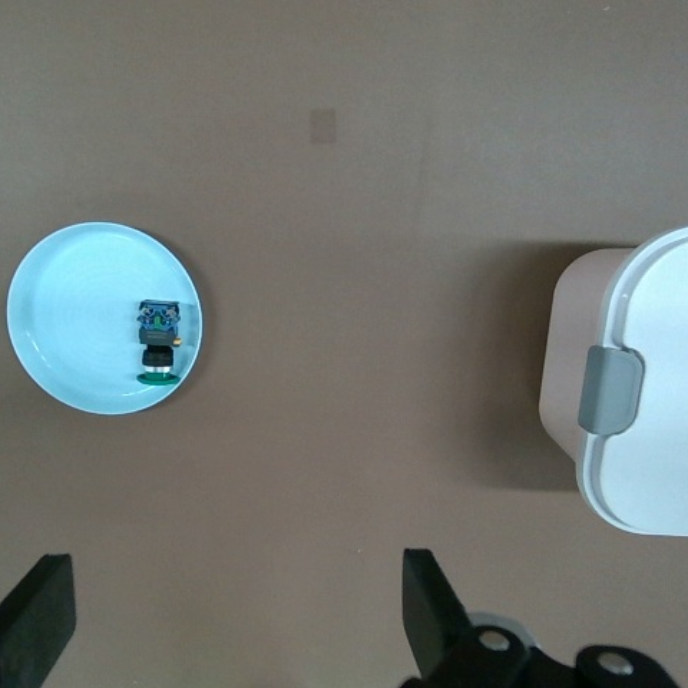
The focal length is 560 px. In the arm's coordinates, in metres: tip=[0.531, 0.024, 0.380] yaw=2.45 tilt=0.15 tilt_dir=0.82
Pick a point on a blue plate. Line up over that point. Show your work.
Blue plate: pixel (79, 285)
Where the gripper would land: (269, 318)
Offset right in the image ≈ -0.182 m
Offset up in the image ≈ 0.036 m
Image right, in the arm's axes = (cos(yaw), sin(yaw)) = (cos(2.45), sin(2.45)) = (-0.770, 0.638)
Image up, in the arm's axes = (-sin(yaw), cos(yaw)) = (-0.638, -0.770)
Move = offset right · image right + offset up · image up = -0.182 · (-0.770, 0.638) + 0.036 · (-0.638, -0.770) = (0.117, -0.144) m
New position = tip + move = (0.531, 0.024) + (0.117, -0.144) = (0.648, -0.120) m
Distance to move = √(0.117² + (-0.144)²) = 0.186 m
Lined up to begin with (within 0.02 m)? 0.186 ≥ 0.02, so no
